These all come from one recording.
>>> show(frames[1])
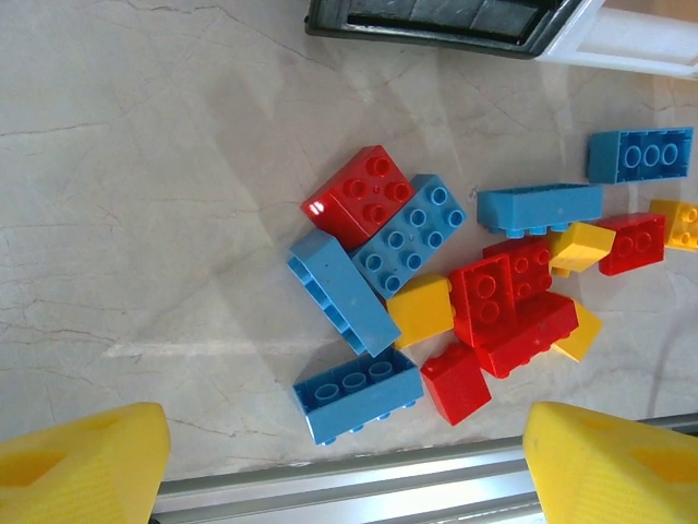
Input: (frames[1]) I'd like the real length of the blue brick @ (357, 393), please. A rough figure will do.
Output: 63 mm.
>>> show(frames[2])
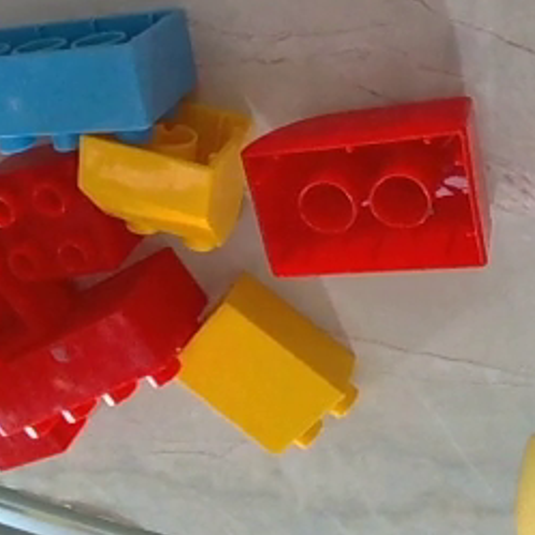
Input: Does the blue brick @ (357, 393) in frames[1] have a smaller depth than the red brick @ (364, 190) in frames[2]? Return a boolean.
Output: False
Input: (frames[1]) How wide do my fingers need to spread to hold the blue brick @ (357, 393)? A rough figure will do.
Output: 37 mm.
